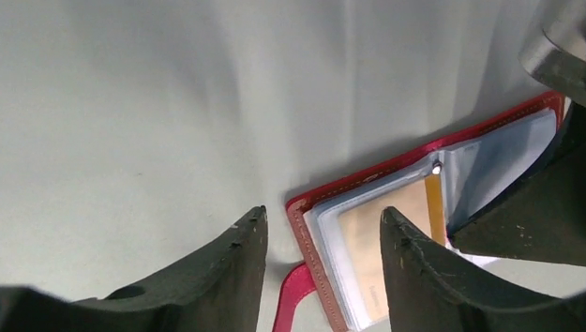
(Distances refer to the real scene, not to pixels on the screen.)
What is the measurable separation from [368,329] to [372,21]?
0.618 feet

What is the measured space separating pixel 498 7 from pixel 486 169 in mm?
83

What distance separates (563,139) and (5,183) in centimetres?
21.2

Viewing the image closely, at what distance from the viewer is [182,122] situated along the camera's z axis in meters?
0.16

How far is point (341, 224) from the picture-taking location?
197 mm

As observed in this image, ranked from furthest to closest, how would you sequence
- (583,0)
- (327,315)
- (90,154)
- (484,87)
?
1. (327,315)
2. (484,87)
3. (90,154)
4. (583,0)

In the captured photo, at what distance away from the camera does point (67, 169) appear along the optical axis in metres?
0.16

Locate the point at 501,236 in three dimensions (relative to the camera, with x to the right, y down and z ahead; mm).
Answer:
(108, 37, 200)

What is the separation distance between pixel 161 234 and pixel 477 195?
16.4 cm

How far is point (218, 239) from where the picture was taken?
110 mm

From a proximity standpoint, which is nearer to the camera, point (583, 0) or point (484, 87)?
point (583, 0)

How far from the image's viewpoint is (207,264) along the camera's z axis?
91 mm

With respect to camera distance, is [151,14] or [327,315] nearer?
[151,14]

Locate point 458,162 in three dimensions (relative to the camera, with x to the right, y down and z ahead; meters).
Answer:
(0.087, -0.002, 0.205)

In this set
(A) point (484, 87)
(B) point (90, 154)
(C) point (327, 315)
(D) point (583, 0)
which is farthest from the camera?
(C) point (327, 315)

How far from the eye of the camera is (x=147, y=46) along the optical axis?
0.477 ft

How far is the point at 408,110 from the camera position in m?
0.18

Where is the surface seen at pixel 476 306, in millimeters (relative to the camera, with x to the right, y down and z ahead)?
(26, 19, 54)

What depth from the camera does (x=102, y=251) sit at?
7.03 inches

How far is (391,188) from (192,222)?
0.09 meters

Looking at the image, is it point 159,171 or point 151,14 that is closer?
point 151,14

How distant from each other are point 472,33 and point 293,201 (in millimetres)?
112

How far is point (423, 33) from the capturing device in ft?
0.56
